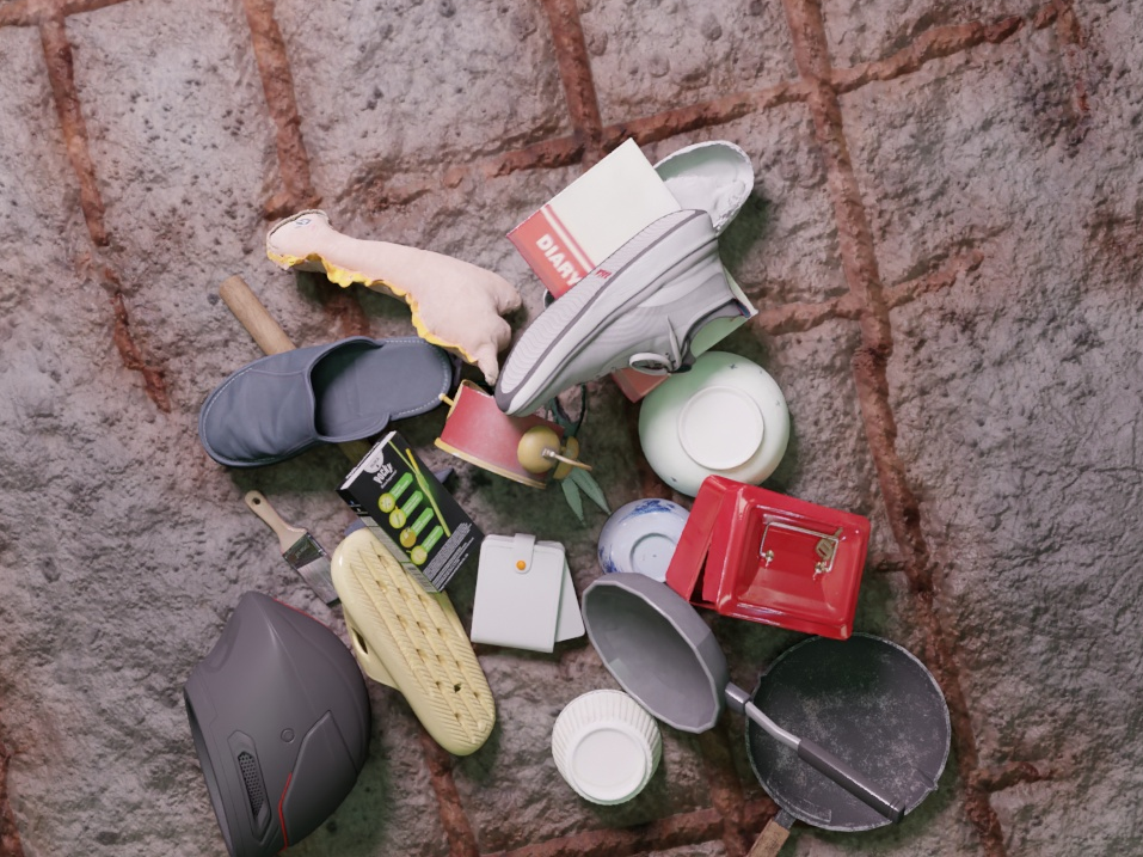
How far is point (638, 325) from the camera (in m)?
0.972
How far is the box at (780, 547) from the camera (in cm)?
106.1
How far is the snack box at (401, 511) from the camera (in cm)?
108.8
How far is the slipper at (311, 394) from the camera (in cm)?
108.3
